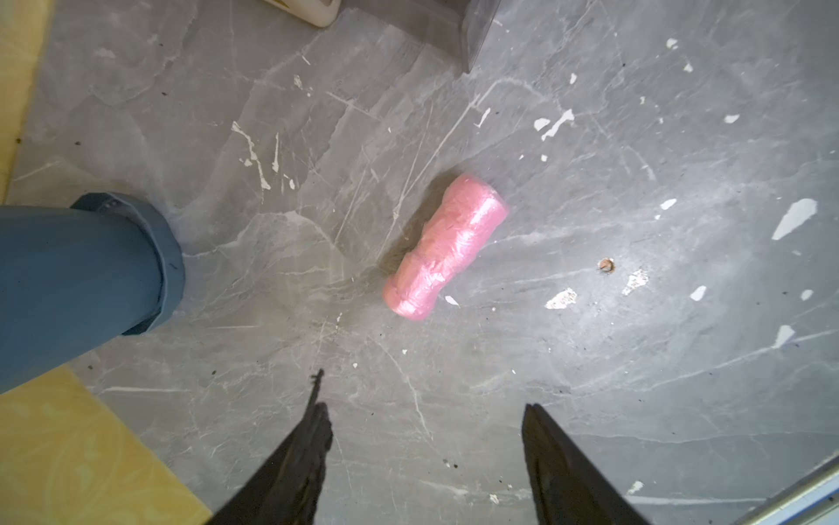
(1) To aim at the pink roll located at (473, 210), where should the TCP go, across and up or down, in cm? Use a full sentence.
Solution: Aligning the claw with the pink roll in the tool frame takes 3.2 centimeters to the right and 2.8 centimeters up.
(2) Range to the pink roll, in cm? Use a full sentence.
Solution: Relative to the camera, the pink roll sits at a depth of 18.4 centimeters.
